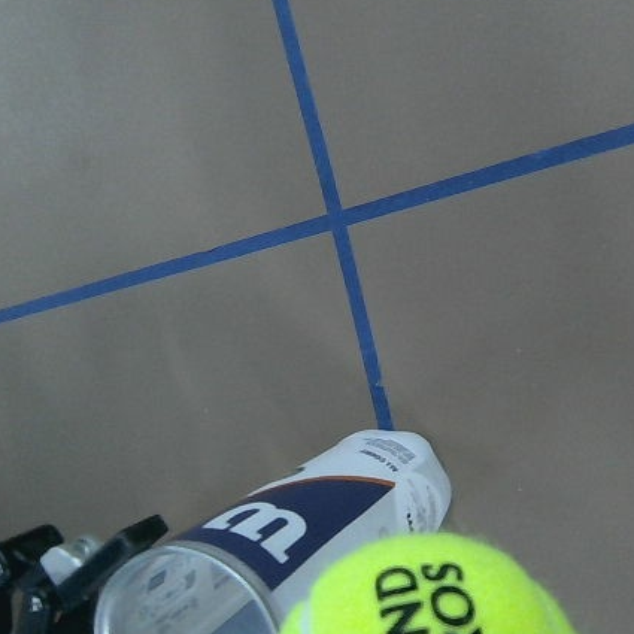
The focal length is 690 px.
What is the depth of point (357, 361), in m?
0.418
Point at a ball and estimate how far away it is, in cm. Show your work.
Position in the image: (437, 606)
Edge pixels: (296, 607), (558, 607)
Span in the image = 558 − 296 = 262 px
Actual span ≈ 5.1 cm
Distance from the camera = focal length × actual span ÷ span in the image = 690 × 5.1 ÷ 262 = 13.4 cm
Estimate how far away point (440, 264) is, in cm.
39.3
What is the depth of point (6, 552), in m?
0.234
